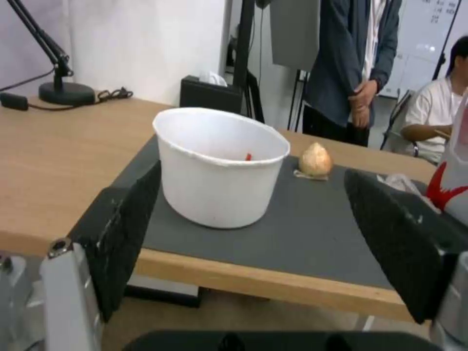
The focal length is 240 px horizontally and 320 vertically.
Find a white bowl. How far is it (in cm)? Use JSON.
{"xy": [222, 166], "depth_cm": 30.4}
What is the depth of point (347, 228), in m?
0.422
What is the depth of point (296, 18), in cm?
178.1
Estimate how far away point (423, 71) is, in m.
2.783
